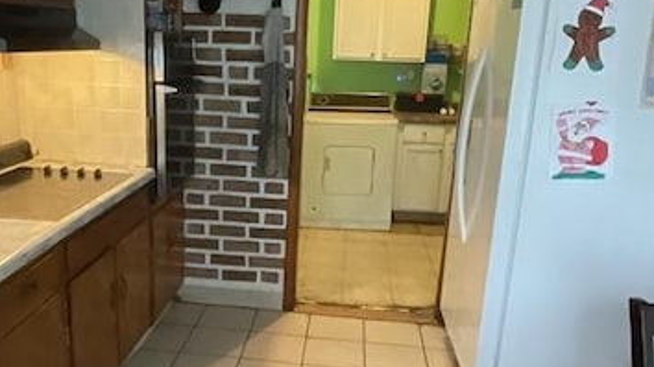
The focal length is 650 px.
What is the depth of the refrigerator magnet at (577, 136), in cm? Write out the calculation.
Opposite edges: (584, 101), (584, 182)
Real span ~ 27.5 cm
Span in the image = 182 - 101 = 81 px
Distance from the camera = focal length * real span / span in the image = 650 * 27.5 / 81 = 220.7 cm
